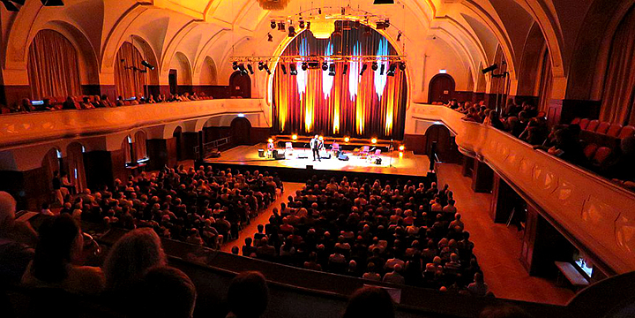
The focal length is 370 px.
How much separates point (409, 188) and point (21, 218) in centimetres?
1116

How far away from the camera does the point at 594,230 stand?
16.4ft

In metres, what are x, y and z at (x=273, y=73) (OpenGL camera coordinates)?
(-3.07, 5.99, -25.92)

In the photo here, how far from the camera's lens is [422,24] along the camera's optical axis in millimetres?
21625

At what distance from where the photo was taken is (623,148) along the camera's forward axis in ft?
15.9

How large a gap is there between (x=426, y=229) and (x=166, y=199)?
7.58 meters

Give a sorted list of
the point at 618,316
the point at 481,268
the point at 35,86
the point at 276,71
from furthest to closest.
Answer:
the point at 276,71 → the point at 35,86 → the point at 481,268 → the point at 618,316

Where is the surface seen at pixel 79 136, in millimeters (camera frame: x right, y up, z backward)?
(-8653, 819, -13406)

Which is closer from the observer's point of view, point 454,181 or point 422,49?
point 454,181

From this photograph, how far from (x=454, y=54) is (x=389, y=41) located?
4.01 m

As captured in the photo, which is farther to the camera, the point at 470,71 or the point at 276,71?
the point at 276,71

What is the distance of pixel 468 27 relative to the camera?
15.6 m

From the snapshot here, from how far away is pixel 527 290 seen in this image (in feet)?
27.2

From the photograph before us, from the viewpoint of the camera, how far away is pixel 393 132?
24719 millimetres

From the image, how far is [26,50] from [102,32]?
9.74ft

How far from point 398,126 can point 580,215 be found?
19415 mm

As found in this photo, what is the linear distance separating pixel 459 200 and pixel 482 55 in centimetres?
691

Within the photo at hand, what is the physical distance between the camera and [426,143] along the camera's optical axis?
23.0m

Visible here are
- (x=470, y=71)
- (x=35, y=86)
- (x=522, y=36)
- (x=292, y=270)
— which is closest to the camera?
(x=292, y=270)

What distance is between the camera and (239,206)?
11.7 m

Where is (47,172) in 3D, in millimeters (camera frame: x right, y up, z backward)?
(-10363, -524, -14117)

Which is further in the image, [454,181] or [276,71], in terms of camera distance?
[276,71]

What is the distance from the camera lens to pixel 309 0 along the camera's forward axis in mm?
22562
